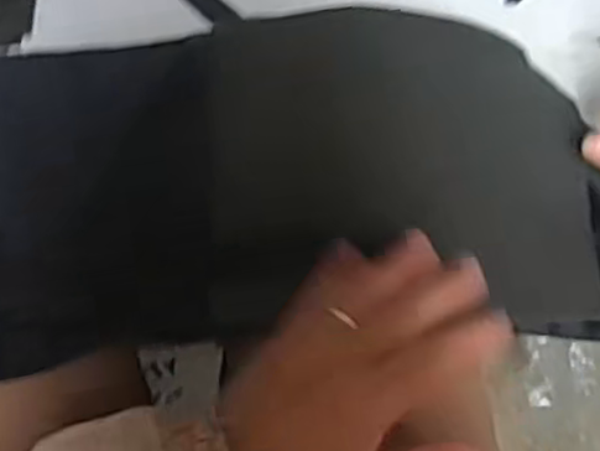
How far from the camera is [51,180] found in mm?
517

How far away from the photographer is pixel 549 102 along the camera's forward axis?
1.822 feet

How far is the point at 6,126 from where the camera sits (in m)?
0.519

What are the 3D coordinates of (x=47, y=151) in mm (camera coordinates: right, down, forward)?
(-157, -46, 518)

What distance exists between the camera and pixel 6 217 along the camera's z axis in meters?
0.512

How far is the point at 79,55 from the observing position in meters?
0.523

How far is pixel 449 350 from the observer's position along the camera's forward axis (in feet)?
1.282

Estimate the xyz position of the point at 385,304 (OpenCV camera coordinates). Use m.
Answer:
(0.038, 0.036, 0.407)

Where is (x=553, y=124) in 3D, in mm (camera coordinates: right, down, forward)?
(152, -62, 545)

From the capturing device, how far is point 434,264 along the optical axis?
42.5 centimetres

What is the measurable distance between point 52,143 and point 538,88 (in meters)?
0.307

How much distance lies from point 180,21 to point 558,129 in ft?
0.809

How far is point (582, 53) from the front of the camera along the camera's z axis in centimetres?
60.1

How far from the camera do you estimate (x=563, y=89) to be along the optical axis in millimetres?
577
